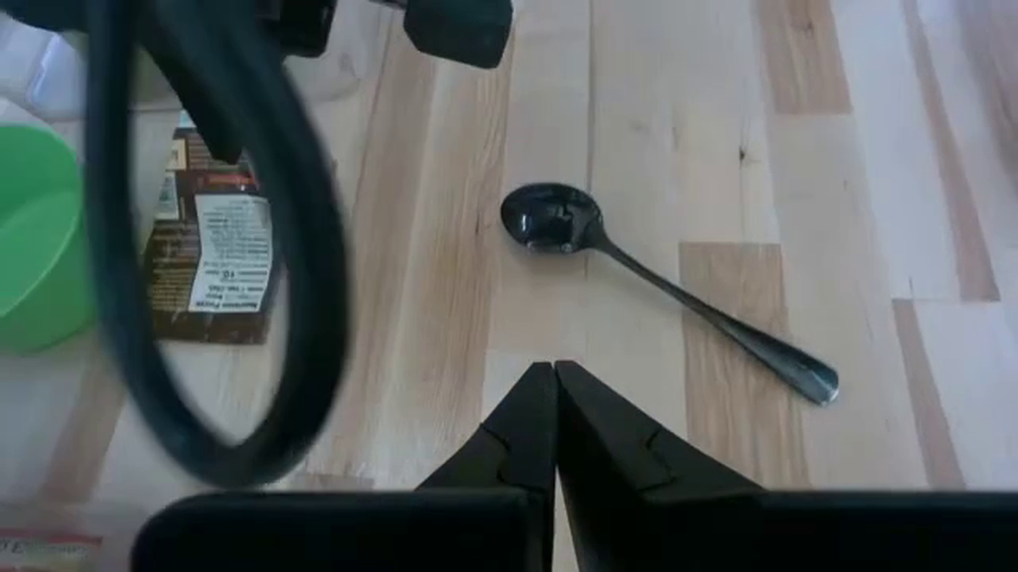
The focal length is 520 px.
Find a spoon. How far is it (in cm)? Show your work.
Pixel: (660, 289)
Opposite edges: (510, 195), (835, 371)
Size in pixels = √((835 - 510)² + (371 - 195)²) = 370 px
True size ≈ 16.4 cm
Depth = focal length × true size / size in pixels = 520 × 16.4 / 370 = 23.0 cm
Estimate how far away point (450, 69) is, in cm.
29.9
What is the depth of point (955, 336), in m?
0.216
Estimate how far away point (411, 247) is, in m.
0.260
